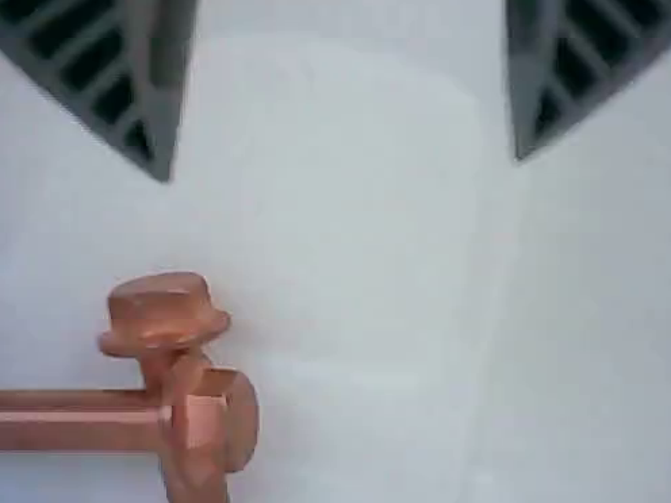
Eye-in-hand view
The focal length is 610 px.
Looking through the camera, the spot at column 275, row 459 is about 20.8 cm away.
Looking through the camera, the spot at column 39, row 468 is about 20.9 cm away.
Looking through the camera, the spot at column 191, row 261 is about 23.0 cm away.
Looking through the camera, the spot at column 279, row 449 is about 20.9 cm away.
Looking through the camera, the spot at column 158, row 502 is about 20.4 cm away.
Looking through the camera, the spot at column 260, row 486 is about 20.5 cm away.
